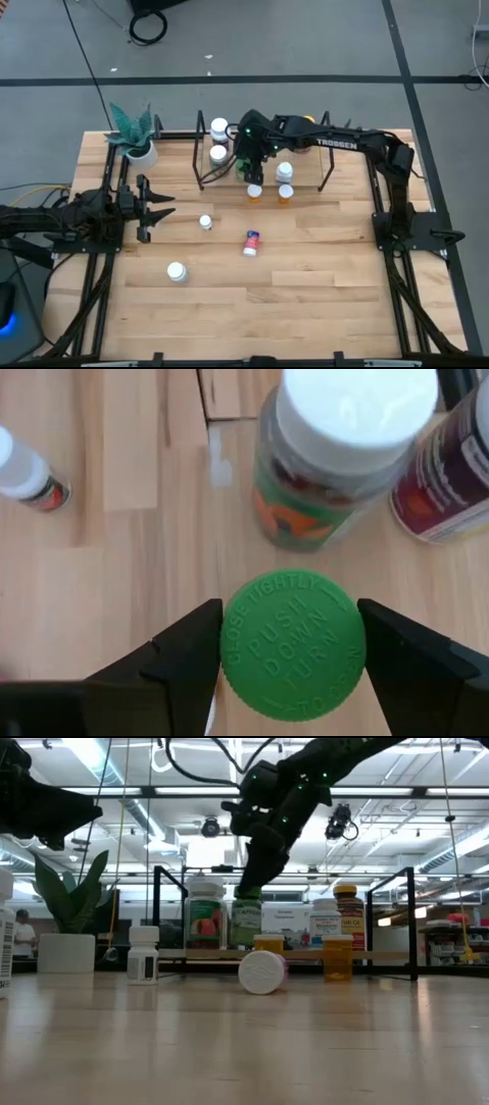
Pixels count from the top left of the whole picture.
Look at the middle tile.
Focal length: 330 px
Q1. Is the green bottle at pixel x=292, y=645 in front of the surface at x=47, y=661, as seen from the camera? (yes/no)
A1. yes

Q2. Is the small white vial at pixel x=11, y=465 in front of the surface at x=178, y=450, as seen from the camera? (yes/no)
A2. yes

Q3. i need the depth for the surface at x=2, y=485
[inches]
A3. Somewhere near 8.3 in.

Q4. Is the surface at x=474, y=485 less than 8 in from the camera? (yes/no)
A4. yes

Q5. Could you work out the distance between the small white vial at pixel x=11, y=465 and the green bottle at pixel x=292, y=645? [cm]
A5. 20.1 cm

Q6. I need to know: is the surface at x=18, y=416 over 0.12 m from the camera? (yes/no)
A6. yes

